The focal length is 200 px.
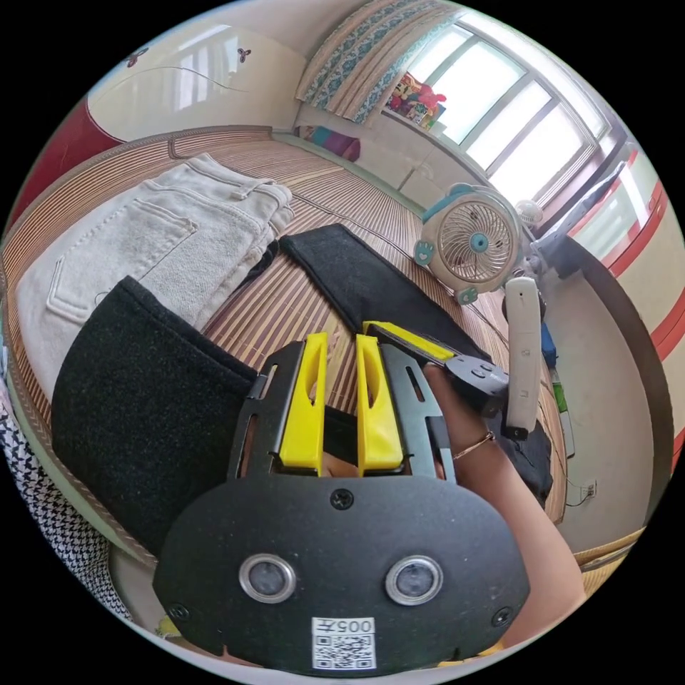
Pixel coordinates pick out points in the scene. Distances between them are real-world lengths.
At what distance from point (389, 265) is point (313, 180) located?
0.53 meters

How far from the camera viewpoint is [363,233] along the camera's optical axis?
1.693 feet

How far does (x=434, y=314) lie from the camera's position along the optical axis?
46.2cm

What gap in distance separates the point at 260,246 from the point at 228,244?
45mm

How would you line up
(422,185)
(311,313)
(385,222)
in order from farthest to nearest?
(422,185)
(385,222)
(311,313)

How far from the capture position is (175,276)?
122mm

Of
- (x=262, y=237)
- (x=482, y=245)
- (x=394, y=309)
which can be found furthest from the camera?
(x=482, y=245)

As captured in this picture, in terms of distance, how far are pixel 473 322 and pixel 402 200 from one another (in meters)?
1.04

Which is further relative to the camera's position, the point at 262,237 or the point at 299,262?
the point at 299,262

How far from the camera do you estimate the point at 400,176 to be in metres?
1.16

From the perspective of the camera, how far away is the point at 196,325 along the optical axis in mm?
142

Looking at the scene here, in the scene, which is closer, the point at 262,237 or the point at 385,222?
the point at 262,237

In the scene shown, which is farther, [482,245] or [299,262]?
[482,245]

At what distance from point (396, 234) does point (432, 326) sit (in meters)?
0.41

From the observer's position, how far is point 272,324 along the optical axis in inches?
10.18

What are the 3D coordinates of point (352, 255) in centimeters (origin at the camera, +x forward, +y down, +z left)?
(41.7, -19.7, -1.1)

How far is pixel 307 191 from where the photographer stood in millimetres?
542

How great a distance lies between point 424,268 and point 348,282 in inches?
14.70

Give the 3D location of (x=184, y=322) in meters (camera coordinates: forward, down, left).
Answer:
(0.119, -0.017, 0.120)

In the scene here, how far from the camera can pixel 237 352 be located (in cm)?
22.0

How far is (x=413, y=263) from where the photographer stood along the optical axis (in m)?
0.58

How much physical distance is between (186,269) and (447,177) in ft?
5.75

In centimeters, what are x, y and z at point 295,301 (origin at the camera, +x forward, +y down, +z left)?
(29.3, -6.7, 7.8)
